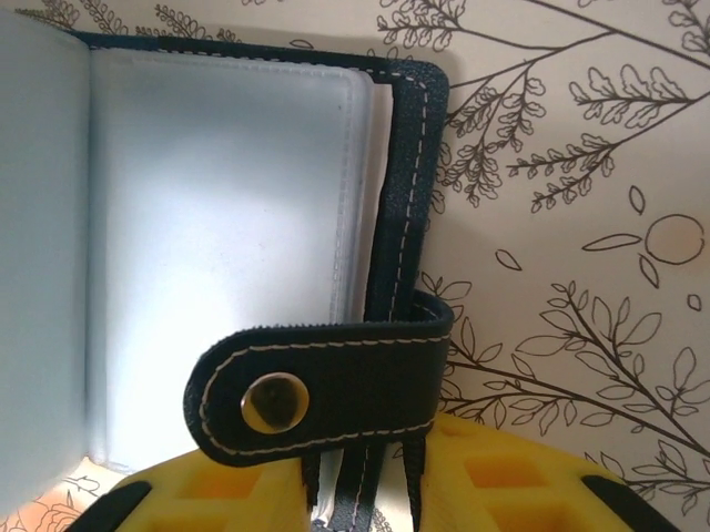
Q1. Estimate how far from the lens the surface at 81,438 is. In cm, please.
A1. 10.1 cm.

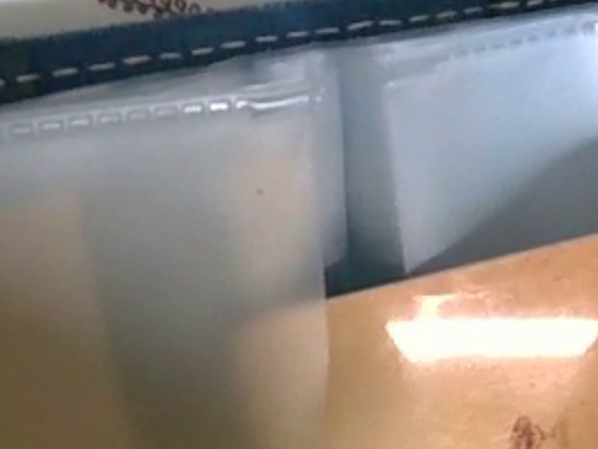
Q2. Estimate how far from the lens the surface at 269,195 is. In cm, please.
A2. 7.6 cm.

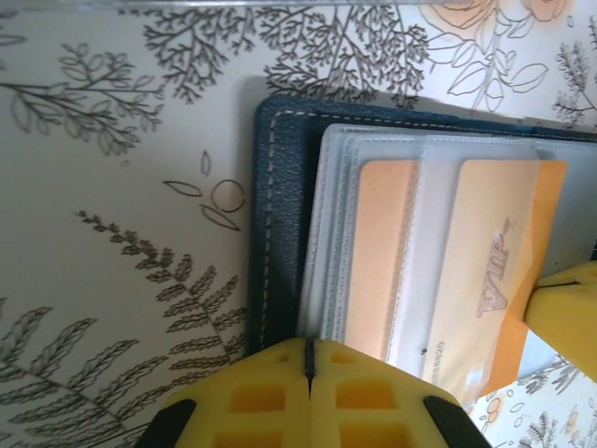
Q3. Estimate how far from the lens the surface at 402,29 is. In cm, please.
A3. 9.1 cm.

